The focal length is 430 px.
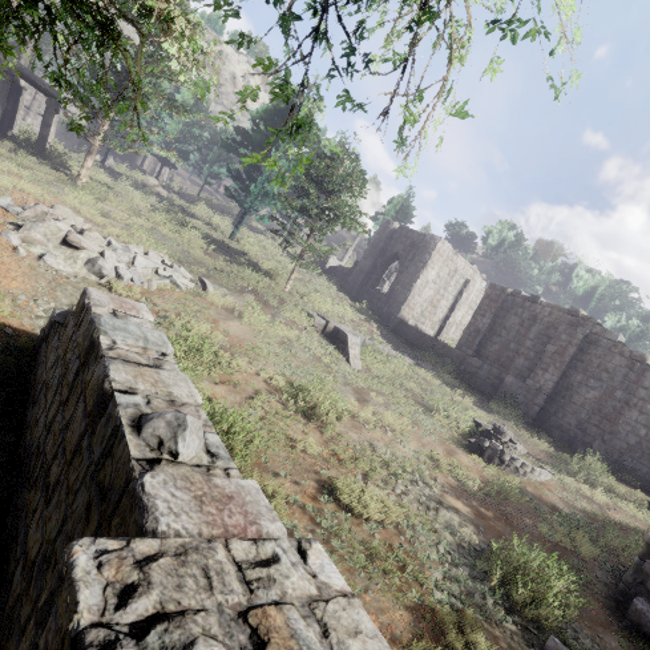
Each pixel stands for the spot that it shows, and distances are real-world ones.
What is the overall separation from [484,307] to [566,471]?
1120cm

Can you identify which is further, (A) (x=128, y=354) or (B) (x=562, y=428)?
(B) (x=562, y=428)

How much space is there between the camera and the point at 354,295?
31.7 meters

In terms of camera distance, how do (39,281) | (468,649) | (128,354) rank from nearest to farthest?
(128,354), (468,649), (39,281)

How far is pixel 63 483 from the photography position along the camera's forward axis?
11.6 ft

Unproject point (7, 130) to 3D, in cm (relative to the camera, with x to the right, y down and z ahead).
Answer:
(-1742, -1060, 2546)

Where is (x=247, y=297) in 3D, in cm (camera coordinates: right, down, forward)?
(-287, -102, 1642)

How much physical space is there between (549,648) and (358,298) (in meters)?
26.5

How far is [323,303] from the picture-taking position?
24037 mm

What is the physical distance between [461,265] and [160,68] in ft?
69.1

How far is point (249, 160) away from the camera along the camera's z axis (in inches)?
71.7

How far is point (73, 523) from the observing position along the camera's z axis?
2.99 metres

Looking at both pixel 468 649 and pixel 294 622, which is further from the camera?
pixel 468 649

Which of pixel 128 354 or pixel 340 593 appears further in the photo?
pixel 128 354

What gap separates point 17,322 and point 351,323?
16.5 metres

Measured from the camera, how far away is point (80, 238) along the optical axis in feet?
39.1

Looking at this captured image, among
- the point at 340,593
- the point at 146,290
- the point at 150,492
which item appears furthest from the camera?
the point at 146,290

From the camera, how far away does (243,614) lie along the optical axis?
1.71 metres

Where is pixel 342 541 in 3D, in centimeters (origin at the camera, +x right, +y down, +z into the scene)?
(30, 361, 684)

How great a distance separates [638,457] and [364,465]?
14059 mm

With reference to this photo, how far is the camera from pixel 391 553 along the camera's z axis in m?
6.94

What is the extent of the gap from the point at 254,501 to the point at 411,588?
522cm

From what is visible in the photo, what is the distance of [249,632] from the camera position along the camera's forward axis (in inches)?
64.5
